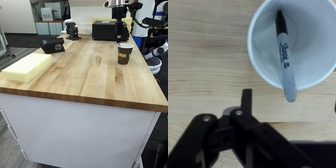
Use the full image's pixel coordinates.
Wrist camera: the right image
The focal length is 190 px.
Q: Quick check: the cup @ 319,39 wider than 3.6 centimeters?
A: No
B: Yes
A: B
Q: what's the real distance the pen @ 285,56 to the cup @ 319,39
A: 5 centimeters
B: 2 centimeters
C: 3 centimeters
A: A
